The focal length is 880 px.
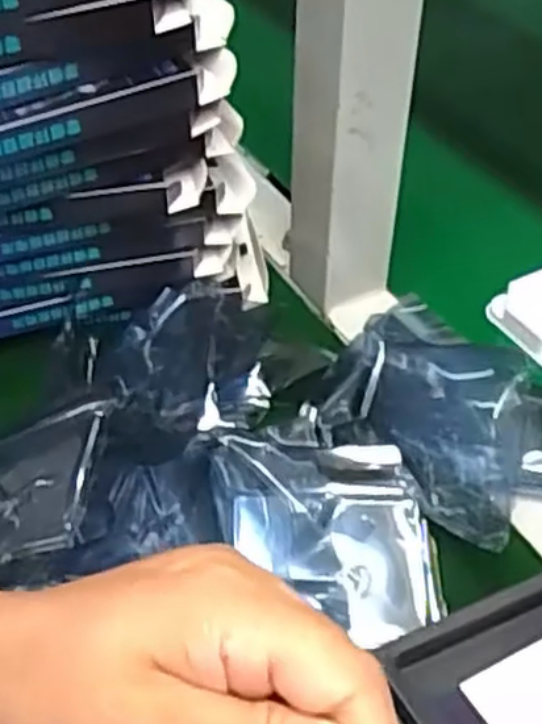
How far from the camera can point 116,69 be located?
14.23 inches

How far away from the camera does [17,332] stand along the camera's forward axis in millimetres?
455

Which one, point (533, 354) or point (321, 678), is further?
point (533, 354)

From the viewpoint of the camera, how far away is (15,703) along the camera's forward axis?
0.668 ft

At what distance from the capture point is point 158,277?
461 mm

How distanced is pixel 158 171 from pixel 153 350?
0.098m

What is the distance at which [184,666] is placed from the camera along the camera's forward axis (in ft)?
0.674

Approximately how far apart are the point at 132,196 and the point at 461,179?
303 mm

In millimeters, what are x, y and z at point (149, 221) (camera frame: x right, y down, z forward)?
(-62, -70, 432)

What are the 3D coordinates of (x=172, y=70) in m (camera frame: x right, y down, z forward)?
(-0.043, -0.124, 0.370)

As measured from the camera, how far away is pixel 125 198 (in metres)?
0.413

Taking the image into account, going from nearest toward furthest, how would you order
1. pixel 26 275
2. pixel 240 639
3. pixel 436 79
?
pixel 240 639, pixel 26 275, pixel 436 79

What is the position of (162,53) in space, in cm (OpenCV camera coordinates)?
(-4.7, -13.0, 36.4)

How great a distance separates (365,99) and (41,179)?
0.494 feet

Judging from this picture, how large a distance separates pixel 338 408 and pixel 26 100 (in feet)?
0.656

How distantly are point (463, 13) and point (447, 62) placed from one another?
0.077m

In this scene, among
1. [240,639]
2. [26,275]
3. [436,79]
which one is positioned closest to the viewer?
[240,639]

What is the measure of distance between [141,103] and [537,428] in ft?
0.788

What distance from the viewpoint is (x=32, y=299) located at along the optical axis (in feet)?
1.465

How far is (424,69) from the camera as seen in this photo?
0.628 m

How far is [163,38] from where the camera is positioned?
14.14 inches
